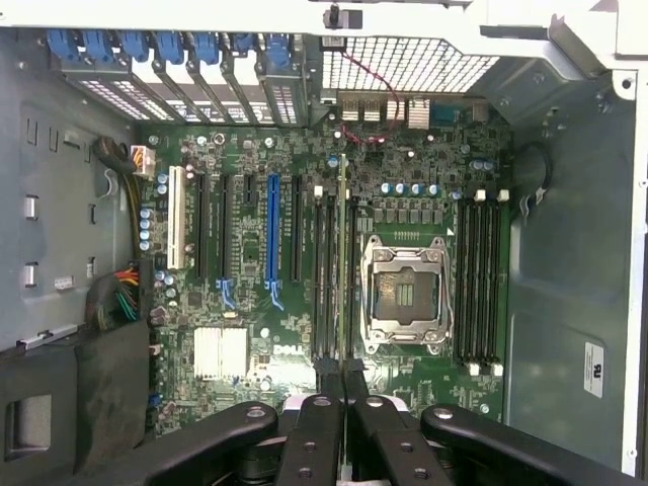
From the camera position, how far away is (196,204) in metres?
0.341

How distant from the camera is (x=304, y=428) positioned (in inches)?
3.66

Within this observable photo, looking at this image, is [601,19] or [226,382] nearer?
[601,19]

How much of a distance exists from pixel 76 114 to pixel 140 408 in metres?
0.220

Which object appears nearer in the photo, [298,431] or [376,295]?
[298,431]

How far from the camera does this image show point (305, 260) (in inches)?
13.61

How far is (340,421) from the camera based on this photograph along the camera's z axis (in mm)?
98

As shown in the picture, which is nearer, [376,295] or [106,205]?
[106,205]

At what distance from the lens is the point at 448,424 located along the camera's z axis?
0.316 ft

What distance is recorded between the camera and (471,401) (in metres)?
0.350

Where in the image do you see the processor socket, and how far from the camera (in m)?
(404,295), 0.345 m

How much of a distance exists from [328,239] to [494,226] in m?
0.145

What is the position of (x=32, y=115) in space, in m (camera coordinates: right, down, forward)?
(-0.164, -0.075, 0.223)

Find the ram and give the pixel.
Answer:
(342, 243)

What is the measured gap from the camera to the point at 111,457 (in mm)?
269

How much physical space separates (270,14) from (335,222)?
0.589ft

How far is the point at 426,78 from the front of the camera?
0.281 m

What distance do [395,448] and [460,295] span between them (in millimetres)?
282

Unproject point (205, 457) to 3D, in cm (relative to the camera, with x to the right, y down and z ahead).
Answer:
(-2.6, 4.6, 8.7)
